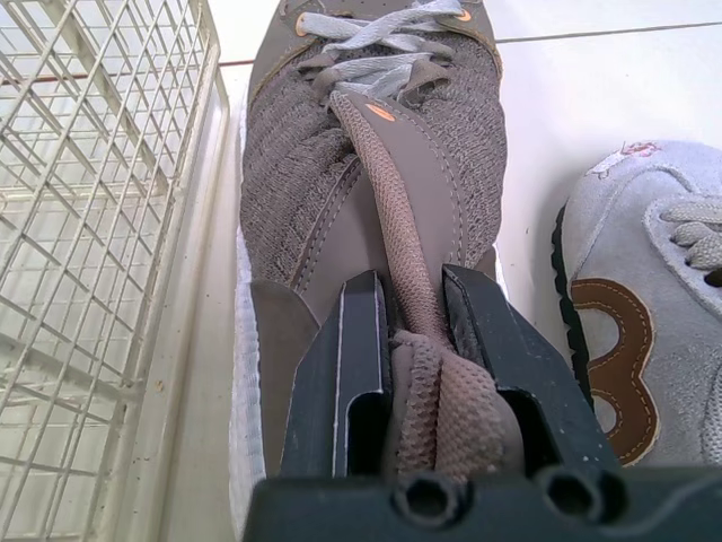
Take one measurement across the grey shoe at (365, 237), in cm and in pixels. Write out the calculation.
Actual size ≈ 6.9 cm
Edges: (242, 233), (491, 243)
Apparent size = √((491 - 242)² + (243 - 233)²) = 249 px
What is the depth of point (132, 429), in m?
0.14
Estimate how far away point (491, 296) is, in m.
0.08
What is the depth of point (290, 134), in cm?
13.0
